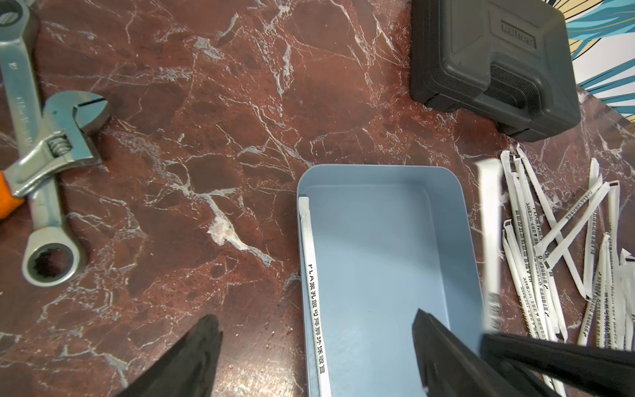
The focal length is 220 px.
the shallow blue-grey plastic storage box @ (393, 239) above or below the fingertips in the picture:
above
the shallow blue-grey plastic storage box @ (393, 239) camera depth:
250 mm
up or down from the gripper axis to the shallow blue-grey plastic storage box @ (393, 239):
down
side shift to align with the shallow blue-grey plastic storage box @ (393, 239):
right: 86 mm
